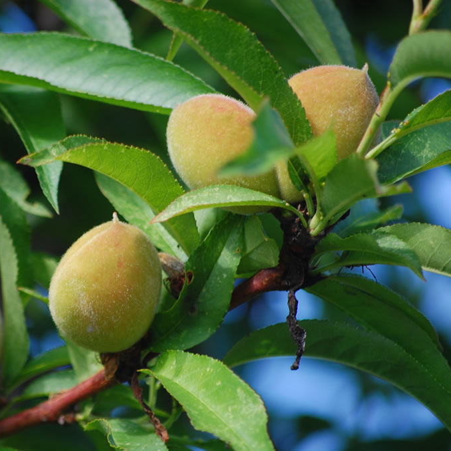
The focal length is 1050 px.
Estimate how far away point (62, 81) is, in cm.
38.5
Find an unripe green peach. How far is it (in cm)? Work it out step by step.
Pixel: (106, 287)
Edges: (85, 347), (127, 225)
Size in the image = √((127 − 85)² + (347 − 225)²) = 129 px
Physical size ≈ 4.2 cm
Depth = focal length × physical size / size in the image = 1050 × 4.2 / 129 = 34.2 cm
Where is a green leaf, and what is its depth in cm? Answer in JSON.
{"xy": [51, 68], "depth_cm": 39.1}
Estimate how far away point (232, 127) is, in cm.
32.5
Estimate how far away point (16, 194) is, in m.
0.42
